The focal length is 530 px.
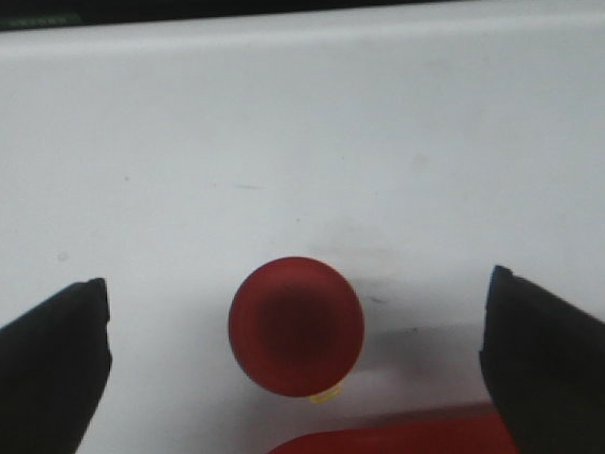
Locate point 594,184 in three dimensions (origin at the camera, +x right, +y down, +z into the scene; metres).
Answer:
(0.127, -0.019, 0.233)

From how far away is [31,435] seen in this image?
8.6 cm

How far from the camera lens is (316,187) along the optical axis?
229mm

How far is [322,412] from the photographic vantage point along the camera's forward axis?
0.201 meters

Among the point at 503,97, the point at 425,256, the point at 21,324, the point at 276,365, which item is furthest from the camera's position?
the point at 503,97

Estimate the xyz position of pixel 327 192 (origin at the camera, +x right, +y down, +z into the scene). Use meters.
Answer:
(0.011, -0.015, 0.228)

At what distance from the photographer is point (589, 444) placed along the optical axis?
8.2 cm

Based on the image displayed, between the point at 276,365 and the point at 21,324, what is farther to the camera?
the point at 276,365

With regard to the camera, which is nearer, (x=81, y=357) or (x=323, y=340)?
(x=81, y=357)

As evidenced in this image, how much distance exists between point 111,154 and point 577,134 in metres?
0.208

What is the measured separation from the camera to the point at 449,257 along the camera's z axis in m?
0.222

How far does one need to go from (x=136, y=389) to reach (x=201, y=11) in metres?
0.170

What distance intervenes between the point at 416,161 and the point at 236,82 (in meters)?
0.089

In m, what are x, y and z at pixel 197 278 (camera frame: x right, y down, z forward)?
(-0.043, 0.021, 0.218)

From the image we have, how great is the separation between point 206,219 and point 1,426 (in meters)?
0.150

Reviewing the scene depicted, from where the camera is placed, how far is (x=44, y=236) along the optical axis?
0.220 m

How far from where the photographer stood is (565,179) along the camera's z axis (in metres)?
0.233

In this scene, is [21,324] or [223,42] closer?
[21,324]

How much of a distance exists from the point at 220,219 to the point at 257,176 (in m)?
0.025

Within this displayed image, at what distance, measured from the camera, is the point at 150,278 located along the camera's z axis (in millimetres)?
217

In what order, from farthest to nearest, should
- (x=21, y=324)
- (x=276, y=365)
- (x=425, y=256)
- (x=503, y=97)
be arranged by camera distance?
(x=503, y=97) → (x=425, y=256) → (x=276, y=365) → (x=21, y=324)

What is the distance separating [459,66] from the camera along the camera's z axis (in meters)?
0.245

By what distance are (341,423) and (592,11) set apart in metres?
0.224
